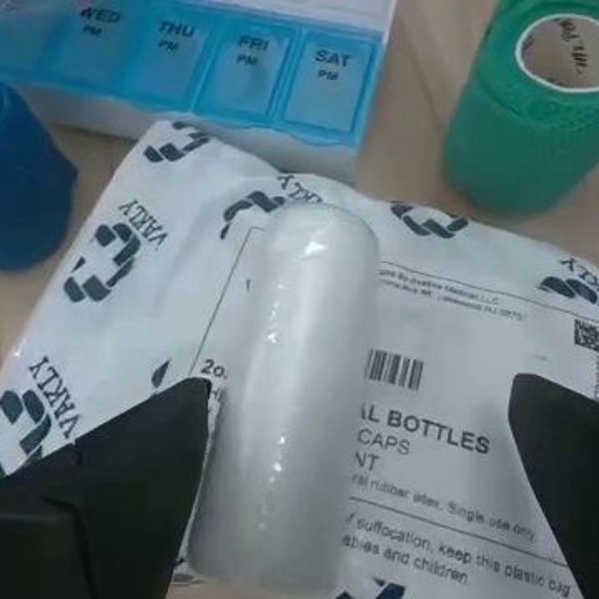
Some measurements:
### Keeping the white printed pouch where it is, which way must the teal roll be moved to reach it, right or left?
Left

### Relative to the white tube, is the gripper on the right or the left in this photo?
Right

### Using the teal roll as the origin, is the white tube up or down along the image's vertical axis?
Down

### On the screen, to get to the white printed pouch, which vertical direction does the teal roll need to take?
Down

